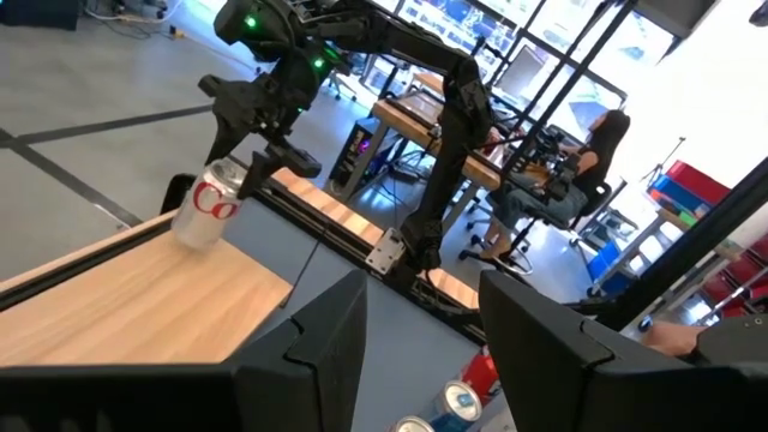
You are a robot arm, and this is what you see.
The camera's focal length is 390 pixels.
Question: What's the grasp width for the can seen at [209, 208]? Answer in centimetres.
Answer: 6.4 centimeters.

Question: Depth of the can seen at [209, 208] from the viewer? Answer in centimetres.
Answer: 51.3 centimeters.

